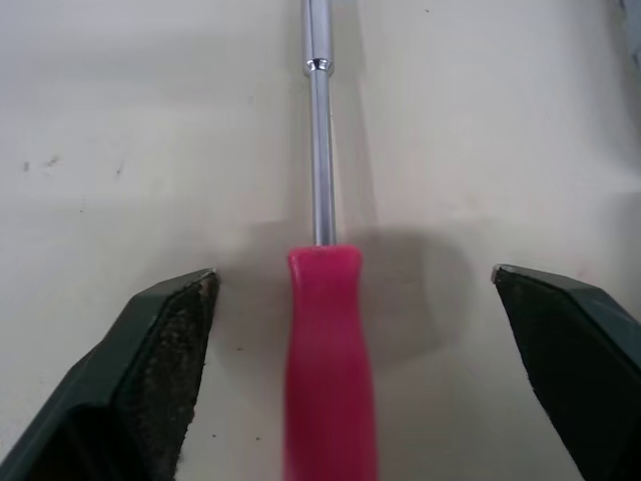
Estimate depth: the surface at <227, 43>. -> 12.0 cm, roughly.
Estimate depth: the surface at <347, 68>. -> 11.8 cm, roughly.
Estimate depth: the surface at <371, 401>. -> 8.1 cm, roughly.
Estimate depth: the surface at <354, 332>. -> 8.4 cm, roughly.
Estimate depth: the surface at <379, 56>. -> 12.1 cm, roughly.
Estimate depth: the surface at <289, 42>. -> 12.0 cm, roughly.
